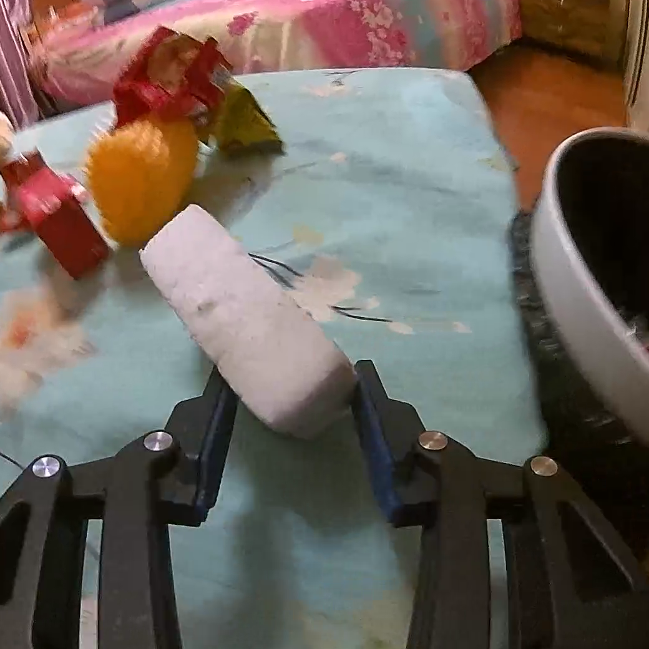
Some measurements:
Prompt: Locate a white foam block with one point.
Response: (246, 316)

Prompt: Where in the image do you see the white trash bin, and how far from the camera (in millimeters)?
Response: (594, 291), 102 mm

